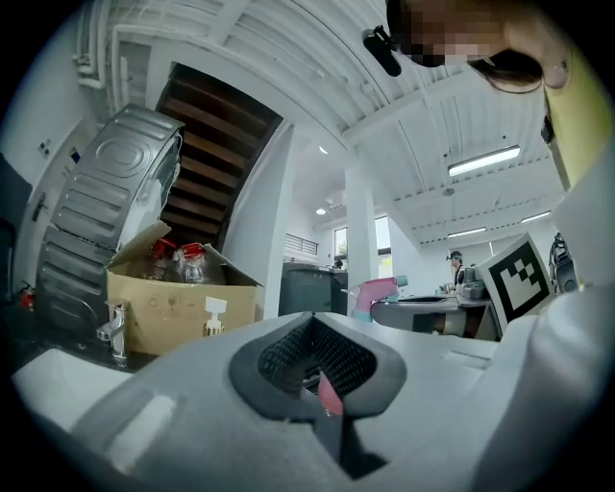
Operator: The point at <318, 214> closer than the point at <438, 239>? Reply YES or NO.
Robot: NO
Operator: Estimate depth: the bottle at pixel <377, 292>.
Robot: It's roughly 17cm from the lens.
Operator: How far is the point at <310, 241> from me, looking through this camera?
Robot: Approximately 807cm.
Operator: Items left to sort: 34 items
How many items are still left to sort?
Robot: There are 34 items left to sort.
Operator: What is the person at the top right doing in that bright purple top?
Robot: The clothing visible at the top right is yellow, not purple, and I can't tell what the person is doing.
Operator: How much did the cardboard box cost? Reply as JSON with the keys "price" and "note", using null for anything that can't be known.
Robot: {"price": null, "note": "The photo doesn't show what the box cost."}
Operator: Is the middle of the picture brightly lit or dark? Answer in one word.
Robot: Bright
